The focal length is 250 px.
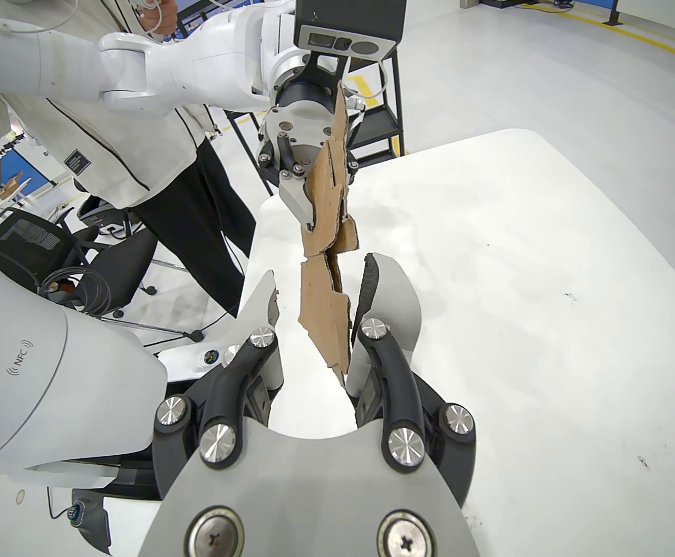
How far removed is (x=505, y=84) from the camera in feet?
5.717

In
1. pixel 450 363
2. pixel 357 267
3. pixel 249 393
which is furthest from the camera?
pixel 357 267

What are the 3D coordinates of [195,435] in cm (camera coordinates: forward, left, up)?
(6.8, 3.4, -4.5)

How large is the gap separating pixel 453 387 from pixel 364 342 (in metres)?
0.249

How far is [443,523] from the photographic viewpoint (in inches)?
1.80

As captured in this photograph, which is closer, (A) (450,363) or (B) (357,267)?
(A) (450,363)

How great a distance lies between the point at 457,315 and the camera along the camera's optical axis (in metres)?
0.313

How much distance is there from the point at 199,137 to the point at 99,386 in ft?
1.990

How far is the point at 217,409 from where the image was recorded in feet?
0.211

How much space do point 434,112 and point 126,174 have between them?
2.067m

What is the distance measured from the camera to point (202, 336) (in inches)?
45.25

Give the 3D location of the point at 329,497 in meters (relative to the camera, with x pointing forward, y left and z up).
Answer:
(0.050, -0.002, -0.046)

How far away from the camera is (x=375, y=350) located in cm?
8.0

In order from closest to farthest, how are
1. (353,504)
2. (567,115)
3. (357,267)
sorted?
(353,504), (357,267), (567,115)

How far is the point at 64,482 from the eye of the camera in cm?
28.3

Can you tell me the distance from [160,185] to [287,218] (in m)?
0.303

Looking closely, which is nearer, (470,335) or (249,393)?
(249,393)

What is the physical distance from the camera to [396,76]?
978mm

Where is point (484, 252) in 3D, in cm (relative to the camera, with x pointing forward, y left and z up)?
(34.9, -23.4, 2.6)

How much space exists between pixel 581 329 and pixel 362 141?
1137 mm

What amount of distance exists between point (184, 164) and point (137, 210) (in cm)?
15.8

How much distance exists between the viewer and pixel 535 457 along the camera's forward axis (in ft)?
0.692

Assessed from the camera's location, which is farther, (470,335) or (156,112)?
(156,112)
